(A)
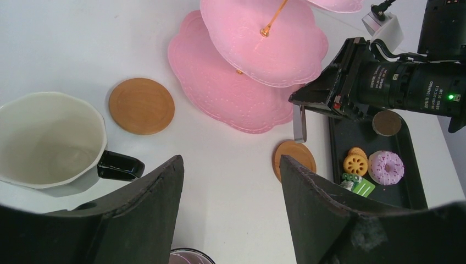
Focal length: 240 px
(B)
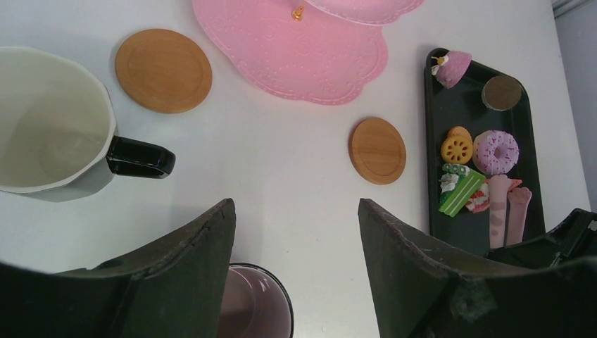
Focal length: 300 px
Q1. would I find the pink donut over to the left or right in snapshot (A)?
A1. right

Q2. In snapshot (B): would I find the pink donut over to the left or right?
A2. right

